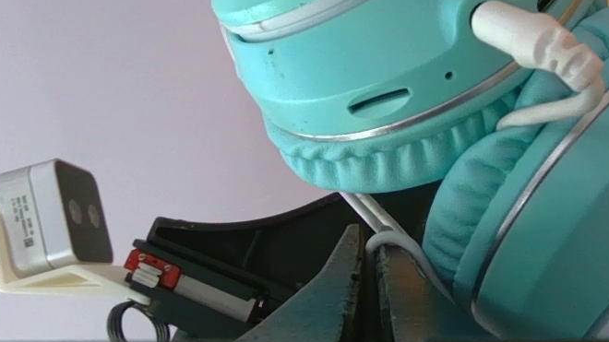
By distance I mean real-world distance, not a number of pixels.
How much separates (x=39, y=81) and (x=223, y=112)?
201 millimetres

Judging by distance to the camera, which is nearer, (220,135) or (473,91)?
(473,91)

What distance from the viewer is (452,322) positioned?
0.086 meters

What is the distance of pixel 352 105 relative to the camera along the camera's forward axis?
0.375 ft

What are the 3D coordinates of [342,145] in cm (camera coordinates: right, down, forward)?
(0.8, -0.5, 11.9)

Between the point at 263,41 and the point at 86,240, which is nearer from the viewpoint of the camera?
the point at 263,41

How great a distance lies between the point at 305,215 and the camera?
239 mm

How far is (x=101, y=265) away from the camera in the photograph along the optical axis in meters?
0.245

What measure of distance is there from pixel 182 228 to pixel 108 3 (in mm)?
533

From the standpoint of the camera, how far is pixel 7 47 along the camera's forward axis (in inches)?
27.02

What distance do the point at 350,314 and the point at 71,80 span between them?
0.671m

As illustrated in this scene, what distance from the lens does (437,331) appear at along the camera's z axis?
0.264 feet

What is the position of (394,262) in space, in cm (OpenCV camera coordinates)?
(1.8, 1.8, 11.5)

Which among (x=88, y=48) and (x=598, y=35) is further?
(x=88, y=48)

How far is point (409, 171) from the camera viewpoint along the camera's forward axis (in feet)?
0.381

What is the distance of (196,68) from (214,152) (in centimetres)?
9.9

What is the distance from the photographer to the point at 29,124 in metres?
0.692
